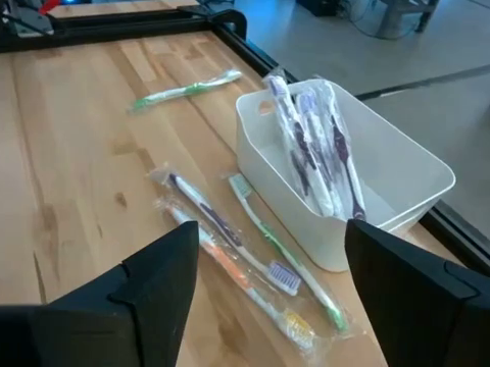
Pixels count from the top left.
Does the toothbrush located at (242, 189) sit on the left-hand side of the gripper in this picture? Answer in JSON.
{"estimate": true}

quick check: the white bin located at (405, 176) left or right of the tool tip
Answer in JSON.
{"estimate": "right"}

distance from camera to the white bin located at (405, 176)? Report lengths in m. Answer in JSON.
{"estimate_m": 0.34}

